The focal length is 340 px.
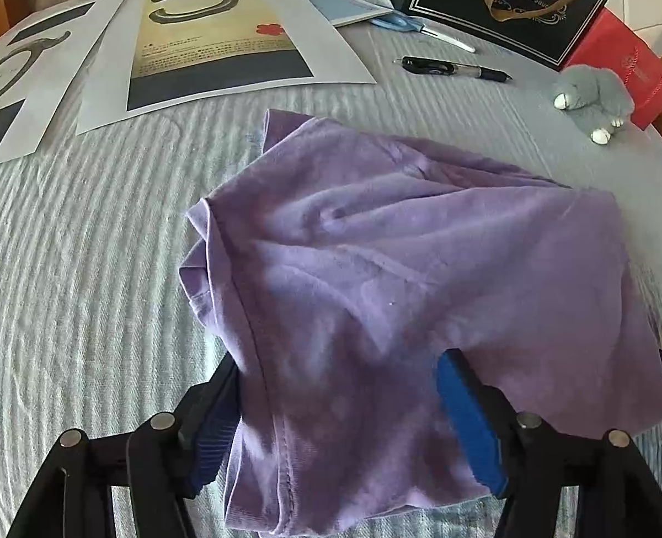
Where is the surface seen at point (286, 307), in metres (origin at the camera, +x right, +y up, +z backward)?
(-0.015, -0.013, -0.116)

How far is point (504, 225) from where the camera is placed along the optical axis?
0.411 feet

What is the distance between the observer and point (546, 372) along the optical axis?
115 millimetres

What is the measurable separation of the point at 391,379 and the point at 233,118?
0.165m

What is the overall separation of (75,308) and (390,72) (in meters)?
0.264

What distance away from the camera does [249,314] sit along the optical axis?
0.372 feet

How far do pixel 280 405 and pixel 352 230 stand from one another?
0.222 feet

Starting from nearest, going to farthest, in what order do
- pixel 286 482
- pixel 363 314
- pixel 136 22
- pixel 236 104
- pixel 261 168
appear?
pixel 286 482 < pixel 363 314 < pixel 261 168 < pixel 236 104 < pixel 136 22

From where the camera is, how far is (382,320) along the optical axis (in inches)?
4.46

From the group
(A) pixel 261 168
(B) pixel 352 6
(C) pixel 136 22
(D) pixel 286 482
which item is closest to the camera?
(D) pixel 286 482

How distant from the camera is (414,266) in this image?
0.119 m

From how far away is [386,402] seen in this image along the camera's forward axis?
4.31 inches

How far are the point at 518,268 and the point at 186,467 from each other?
13.4 cm

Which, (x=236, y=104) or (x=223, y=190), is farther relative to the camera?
(x=236, y=104)

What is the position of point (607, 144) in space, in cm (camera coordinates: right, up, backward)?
(34.4, 15.7, -30.0)

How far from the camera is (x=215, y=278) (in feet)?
0.377

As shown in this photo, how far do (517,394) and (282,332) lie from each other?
91 mm

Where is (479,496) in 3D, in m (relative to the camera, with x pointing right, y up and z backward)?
(0.056, -0.088, -0.101)

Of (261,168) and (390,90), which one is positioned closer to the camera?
(261,168)

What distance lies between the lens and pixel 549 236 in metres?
0.131

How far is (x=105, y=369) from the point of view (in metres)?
0.112

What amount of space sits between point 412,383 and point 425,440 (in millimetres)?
22

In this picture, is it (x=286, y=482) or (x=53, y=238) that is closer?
(x=286, y=482)
